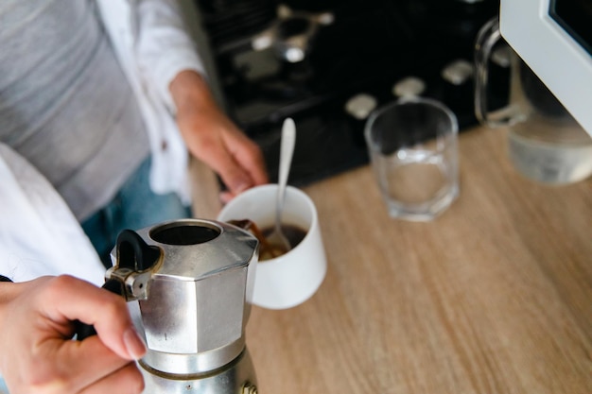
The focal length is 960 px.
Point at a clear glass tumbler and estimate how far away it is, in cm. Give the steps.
Location: (414, 157)
Edge pixels: (407, 98), (424, 220)
Span in pixels = sqrt((424 - 407)^2 + (220 - 98)^2) = 123 px
Actual span ≈ 10.8 cm
Distance = focal length * actual span / span in pixels = 960 * 10.8 / 123 = 84.3 cm
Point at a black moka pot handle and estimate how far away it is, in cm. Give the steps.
Location: (128, 260)
Edge pixels: (78, 339), (143, 239)
Span in pixels = sqrt((143 - 78)^2 + (339 - 239)^2) = 119 px
Actual span ≈ 7.2 cm
Distance = focal length * actual span / span in pixels = 960 * 7.2 / 119 = 58.1 cm
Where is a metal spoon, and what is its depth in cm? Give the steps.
Location: (283, 182)
Edge pixels: (277, 246), (289, 118)
Span in pixels = sqrt((289 - 277)^2 + (246 - 118)^2) = 129 px
Actual span ≈ 10.2 cm
Distance = focal length * actual span / span in pixels = 960 * 10.2 / 129 = 75.9 cm
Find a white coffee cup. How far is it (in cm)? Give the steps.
Location: (288, 265)
Edge pixels: (265, 185), (300, 303)
Span in pixels = sqrt((300 - 265)^2 + (303 - 185)^2) = 123 px
Actual span ≈ 9.5 cm
Distance = focal length * actual span / span in pixels = 960 * 9.5 / 123 = 74.1 cm
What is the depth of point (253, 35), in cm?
100.7
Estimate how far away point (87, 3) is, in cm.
82.8
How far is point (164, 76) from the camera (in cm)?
86.2
